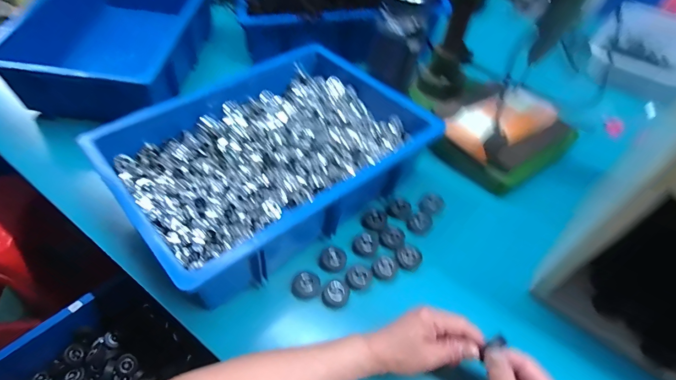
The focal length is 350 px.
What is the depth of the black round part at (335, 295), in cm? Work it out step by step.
Opposite edges: (335, 279), (335, 308)
True size ~ 3.8 cm
Apparent size = 308 - 279 = 29 px
Depth = focal length * true size / apparent size = 350 * 3.8 / 29 = 45.9 cm
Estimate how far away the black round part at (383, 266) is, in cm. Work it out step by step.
Opposite edges: (371, 268), (398, 268)
True size ~ 3.7 cm
Apparent size = 398 - 371 = 27 px
Depth = focal length * true size / apparent size = 350 * 3.7 / 27 = 48.0 cm
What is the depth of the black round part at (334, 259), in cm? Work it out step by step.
Opposite edges: (318, 259), (346, 259)
True size ~ 4.0 cm
Apparent size = 346 - 318 = 28 px
Depth = focal length * true size / apparent size = 350 * 4.0 / 28 = 50.0 cm
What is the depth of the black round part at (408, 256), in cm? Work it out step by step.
Opposite edges: (395, 258), (422, 258)
True size ~ 3.9 cm
Apparent size = 422 - 395 = 27 px
Depth = focal length * true size / apparent size = 350 * 3.9 / 27 = 50.6 cm
